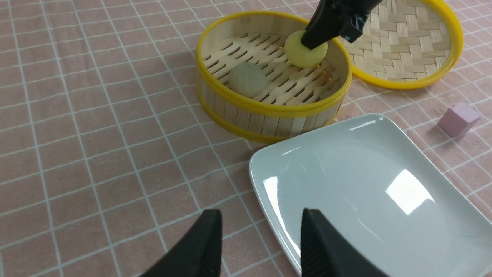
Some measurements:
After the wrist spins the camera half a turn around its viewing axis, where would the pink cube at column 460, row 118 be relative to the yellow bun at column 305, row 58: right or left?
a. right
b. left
b.

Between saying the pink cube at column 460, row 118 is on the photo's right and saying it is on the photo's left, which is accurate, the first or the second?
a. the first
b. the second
a.

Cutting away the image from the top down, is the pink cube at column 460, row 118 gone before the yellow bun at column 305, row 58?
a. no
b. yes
a.

